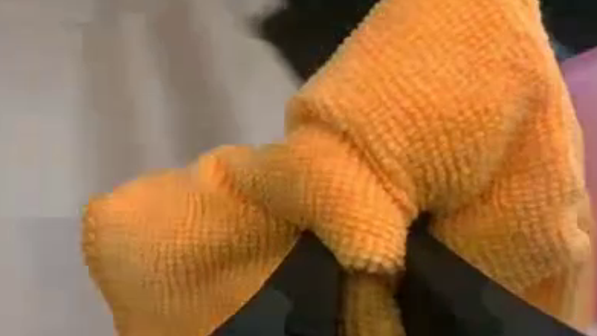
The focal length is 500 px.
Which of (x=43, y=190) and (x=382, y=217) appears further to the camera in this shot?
(x=43, y=190)

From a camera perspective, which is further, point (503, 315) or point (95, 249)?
point (95, 249)

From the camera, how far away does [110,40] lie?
42.4 cm

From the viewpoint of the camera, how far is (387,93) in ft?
0.29

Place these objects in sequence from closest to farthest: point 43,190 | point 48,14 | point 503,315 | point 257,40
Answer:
point 503,315
point 43,190
point 48,14
point 257,40

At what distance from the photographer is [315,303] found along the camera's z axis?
68 mm

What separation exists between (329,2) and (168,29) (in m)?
0.34

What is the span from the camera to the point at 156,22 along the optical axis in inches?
18.23

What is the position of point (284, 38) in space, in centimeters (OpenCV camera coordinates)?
(-0.5, -4.6, 17.7)

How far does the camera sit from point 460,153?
0.09m

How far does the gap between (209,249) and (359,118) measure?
1.62 inches

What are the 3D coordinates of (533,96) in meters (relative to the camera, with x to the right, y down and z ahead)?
(0.043, -0.013, 0.089)

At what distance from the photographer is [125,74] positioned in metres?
0.41

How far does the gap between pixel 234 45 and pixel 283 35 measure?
32.4 centimetres

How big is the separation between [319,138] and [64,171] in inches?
11.15

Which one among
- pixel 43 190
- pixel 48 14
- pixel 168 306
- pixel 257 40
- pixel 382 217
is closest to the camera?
pixel 382 217

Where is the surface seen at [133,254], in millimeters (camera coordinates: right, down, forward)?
(-35, 18, 106)

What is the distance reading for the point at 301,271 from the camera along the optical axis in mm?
79

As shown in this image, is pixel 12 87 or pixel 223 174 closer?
pixel 223 174

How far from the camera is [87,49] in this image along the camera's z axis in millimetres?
407

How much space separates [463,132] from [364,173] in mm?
19

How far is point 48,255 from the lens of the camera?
28.8 cm

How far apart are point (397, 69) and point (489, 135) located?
2.0cm
